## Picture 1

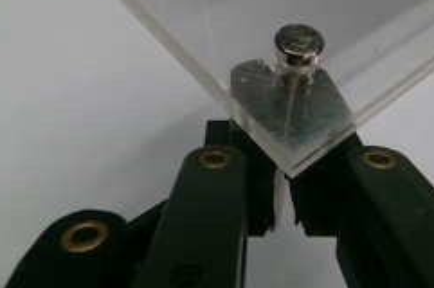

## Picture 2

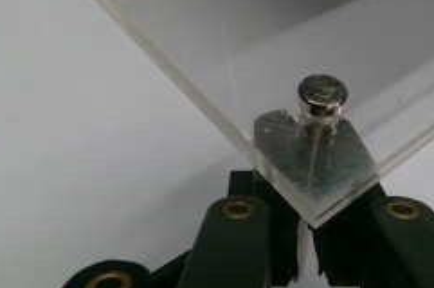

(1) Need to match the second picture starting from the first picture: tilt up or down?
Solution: up
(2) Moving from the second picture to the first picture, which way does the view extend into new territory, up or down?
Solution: down
